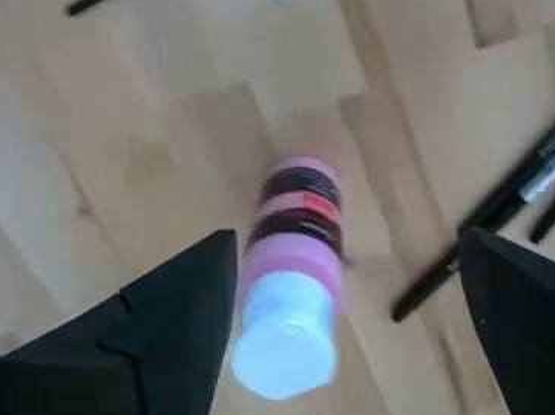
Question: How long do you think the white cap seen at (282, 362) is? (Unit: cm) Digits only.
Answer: 3.3

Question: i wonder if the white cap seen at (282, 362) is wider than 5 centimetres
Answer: no

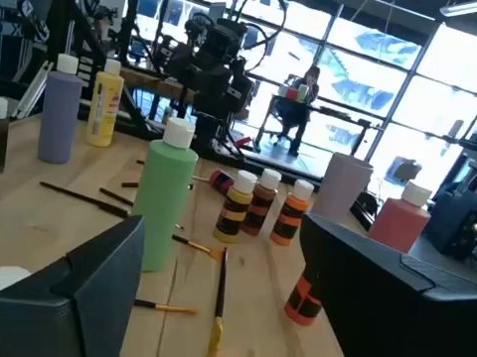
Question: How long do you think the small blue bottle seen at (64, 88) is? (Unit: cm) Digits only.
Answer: 16.3

